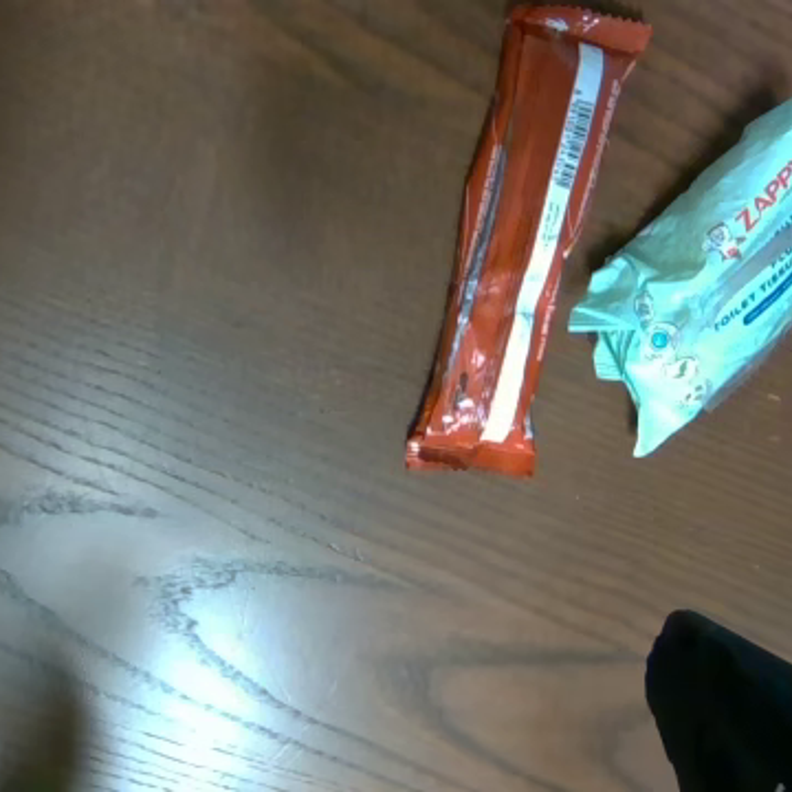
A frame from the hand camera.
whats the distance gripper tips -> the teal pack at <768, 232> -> Roughly 237 mm
